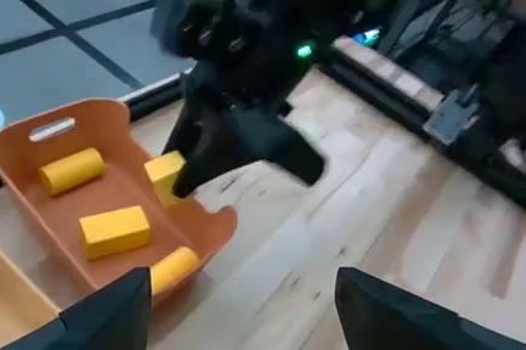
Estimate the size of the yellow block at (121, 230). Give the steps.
Actual span ≈ 6.0 cm
Edge pixels: (84, 239), (148, 225)
Apparent span = √((148 − 84)² + (239 − 225)²) = 66 px
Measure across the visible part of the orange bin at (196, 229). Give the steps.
Actual span ≈ 20.8 cm
Edge pixels: (23, 120), (189, 280)
Apparent span = √((189 − 23)² + (280 − 120)²) = 231 px
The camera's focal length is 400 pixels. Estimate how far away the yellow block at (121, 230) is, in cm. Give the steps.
Depth = focal length × actual span ÷ apparent span = 400 × 6.0 ÷ 66 = 36.4 cm
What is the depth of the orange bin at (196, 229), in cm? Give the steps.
Depth = focal length × actual span ÷ apparent span = 400 × 20.8 ÷ 231 = 36.0 cm
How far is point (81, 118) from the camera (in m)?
0.395
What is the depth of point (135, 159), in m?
0.422
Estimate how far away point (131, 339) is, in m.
0.091
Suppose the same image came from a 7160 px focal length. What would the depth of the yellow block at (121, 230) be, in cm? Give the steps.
Depth = focal length × actual span ÷ apparent span = 7160 × 6.0 ÷ 66 = 650.9 cm
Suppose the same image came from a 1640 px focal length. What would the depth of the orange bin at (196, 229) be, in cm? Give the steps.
Depth = focal length × actual span ÷ apparent span = 1640 × 20.8 ÷ 231 = 147.7 cm
